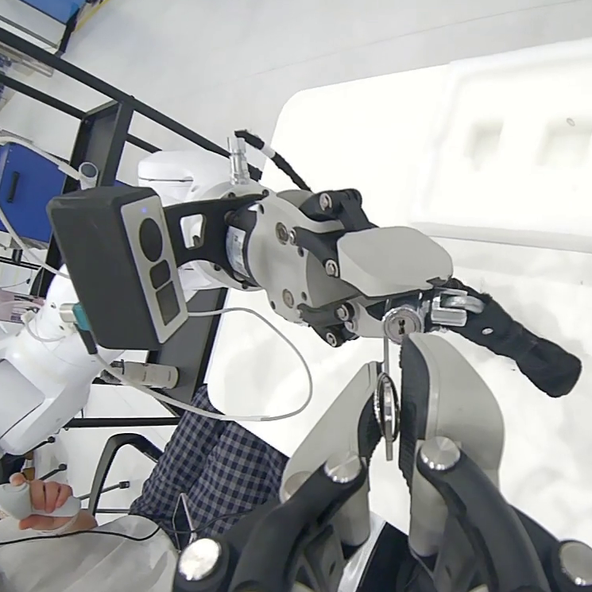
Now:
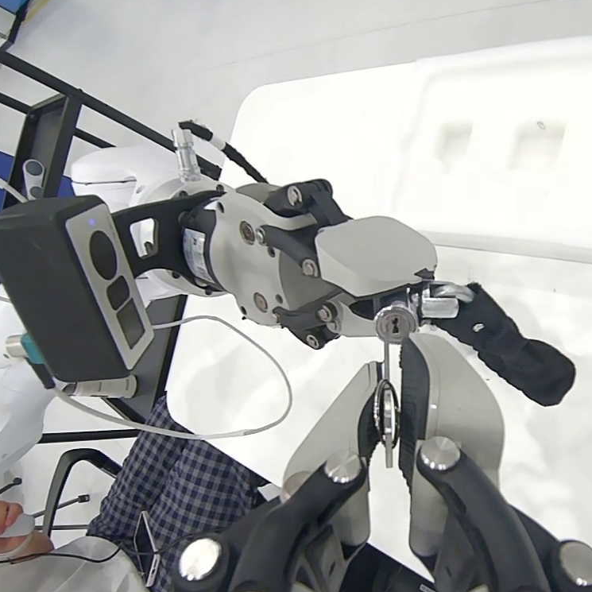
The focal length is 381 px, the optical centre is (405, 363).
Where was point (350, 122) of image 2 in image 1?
[385, 123]
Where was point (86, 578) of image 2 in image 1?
[126, 554]
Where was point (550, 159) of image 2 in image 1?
[578, 154]
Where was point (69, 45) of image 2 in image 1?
[118, 54]
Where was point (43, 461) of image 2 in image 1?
[89, 447]
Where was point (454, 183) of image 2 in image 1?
[483, 179]
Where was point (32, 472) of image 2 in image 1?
[78, 459]
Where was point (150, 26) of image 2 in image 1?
[194, 35]
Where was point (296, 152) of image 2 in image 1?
[334, 153]
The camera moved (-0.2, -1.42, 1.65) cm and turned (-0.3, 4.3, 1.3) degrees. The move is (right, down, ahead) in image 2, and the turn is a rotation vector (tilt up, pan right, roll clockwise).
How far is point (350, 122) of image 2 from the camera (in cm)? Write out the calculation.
Match in image 1: (385, 123)
Lens distortion: small
Corrected for the turn = (385, 123) rotated by (0.3, -4.3, -1.3) degrees = (351, 119)
Parallax in y = 119 − 122 = -3 px, too small to triangulate
Estimated depth ≈ 52.2 cm
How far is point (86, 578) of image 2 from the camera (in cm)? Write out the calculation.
Match in image 1: (126, 554)
Lens distortion: too large to triangulate
Estimated depth ≈ 66.6 cm
